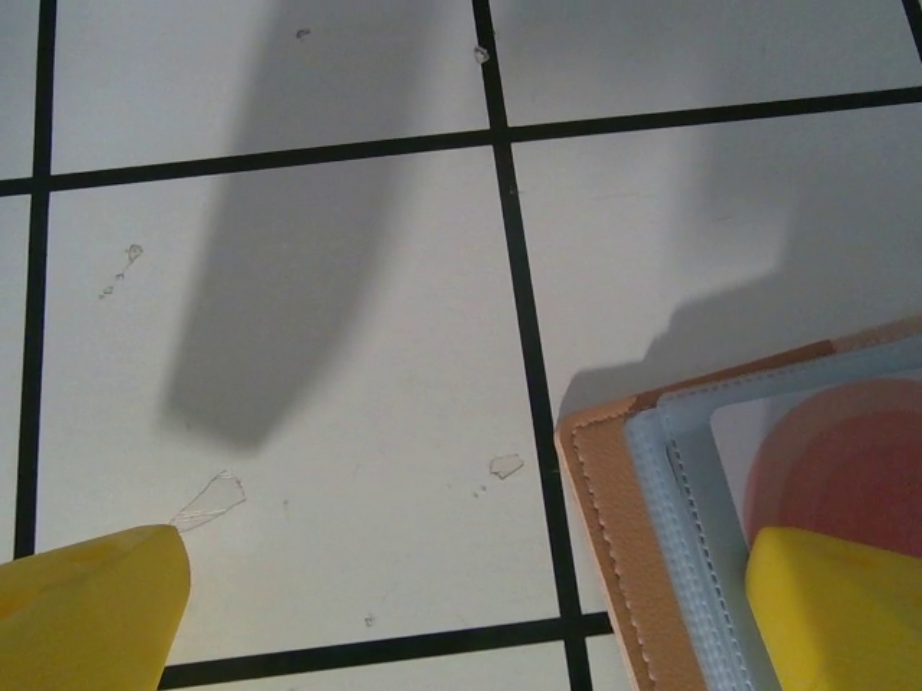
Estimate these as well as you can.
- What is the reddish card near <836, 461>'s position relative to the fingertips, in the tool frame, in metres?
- 0.064 m right, 0.011 m up, 0.010 m forward
